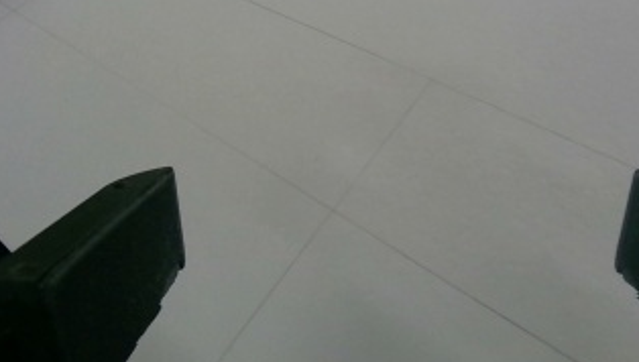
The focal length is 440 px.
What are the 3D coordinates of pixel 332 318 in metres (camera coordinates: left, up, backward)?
(-0.006, -0.059, -0.193)

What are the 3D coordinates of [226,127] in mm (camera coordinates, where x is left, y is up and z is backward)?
(51, 31, -253)

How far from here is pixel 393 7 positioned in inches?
10.61

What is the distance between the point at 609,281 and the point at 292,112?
173 millimetres

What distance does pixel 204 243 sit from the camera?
0.222 m

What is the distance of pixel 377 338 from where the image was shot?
0.185 m

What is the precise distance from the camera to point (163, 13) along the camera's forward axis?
0.310 metres

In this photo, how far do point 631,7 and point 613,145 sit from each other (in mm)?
97

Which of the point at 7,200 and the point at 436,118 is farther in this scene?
the point at 7,200

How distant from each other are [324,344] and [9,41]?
0.309m

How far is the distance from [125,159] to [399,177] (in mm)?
154

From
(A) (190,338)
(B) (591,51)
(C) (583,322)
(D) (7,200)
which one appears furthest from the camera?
(D) (7,200)

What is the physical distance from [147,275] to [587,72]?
0.233 m

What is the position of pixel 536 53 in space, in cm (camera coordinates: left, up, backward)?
(-12.0, 7.0, -23.2)

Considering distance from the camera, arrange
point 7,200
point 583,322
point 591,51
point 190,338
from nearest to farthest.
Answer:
point 583,322 < point 190,338 < point 591,51 < point 7,200

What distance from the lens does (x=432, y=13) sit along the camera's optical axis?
0.855ft

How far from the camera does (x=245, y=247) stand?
216 mm

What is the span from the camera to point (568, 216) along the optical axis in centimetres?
19.0

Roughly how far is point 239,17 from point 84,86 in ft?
0.353

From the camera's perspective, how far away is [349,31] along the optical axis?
0.267 m

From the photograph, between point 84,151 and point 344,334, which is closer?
point 344,334

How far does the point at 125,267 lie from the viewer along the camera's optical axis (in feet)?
0.241

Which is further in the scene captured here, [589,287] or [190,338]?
[190,338]
